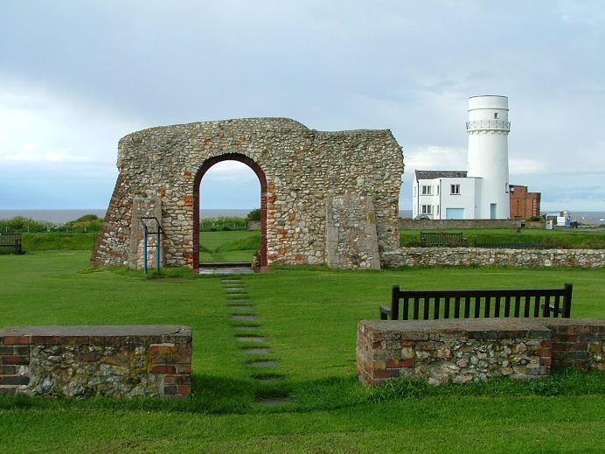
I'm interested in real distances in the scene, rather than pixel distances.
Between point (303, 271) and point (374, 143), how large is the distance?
4.36 metres

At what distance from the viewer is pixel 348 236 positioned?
20223mm

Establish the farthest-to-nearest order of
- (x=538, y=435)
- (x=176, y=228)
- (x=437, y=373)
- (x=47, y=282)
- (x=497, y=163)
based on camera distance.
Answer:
(x=497, y=163) → (x=176, y=228) → (x=47, y=282) → (x=437, y=373) → (x=538, y=435)

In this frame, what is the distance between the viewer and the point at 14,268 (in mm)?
21402

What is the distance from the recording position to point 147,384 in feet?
20.5

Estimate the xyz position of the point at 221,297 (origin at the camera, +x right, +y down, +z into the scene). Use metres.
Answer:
(-1.65, 1.45, 14.34)

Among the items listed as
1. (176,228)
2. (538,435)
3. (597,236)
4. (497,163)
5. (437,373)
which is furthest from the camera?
(497,163)

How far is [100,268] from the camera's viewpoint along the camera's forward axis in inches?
797

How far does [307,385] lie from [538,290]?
11.1ft

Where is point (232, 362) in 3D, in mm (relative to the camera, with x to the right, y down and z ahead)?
(-805, 1569, 8134)

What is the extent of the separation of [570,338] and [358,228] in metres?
13.3

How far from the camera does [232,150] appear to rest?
66.3ft

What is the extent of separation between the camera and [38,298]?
13560 mm

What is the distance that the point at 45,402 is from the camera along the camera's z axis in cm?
606

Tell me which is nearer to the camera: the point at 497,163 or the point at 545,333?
the point at 545,333

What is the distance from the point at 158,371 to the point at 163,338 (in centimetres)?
30

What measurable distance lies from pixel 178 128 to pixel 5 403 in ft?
49.2

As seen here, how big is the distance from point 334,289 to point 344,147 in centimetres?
626

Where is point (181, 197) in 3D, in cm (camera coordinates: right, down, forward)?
(-348, -85, 2016)

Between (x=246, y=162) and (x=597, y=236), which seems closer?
(x=246, y=162)

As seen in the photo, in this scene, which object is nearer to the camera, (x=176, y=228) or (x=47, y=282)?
(x=47, y=282)

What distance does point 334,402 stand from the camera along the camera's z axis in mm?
6351

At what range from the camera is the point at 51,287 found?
15754 millimetres
